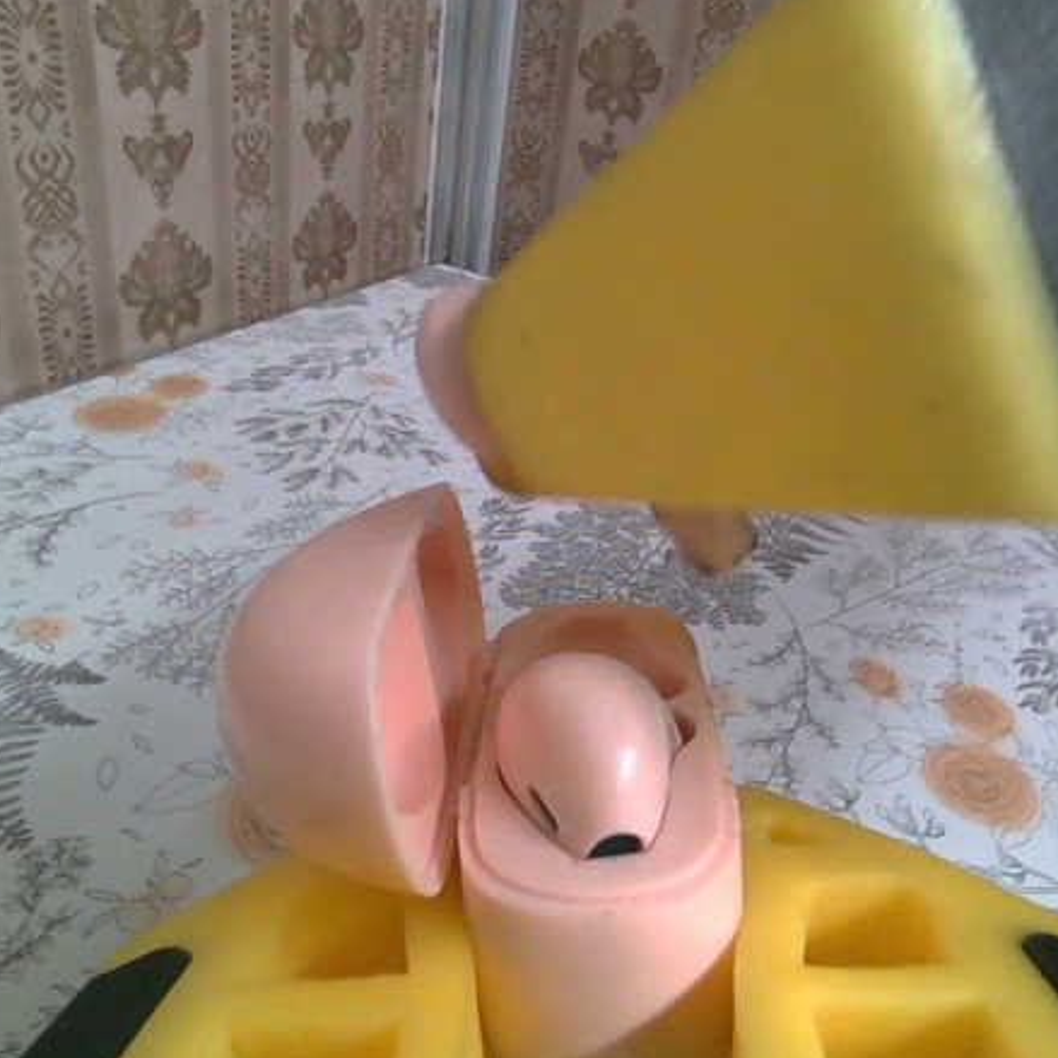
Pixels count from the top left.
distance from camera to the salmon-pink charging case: 5.9 centimeters
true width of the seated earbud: 1.3 centimeters
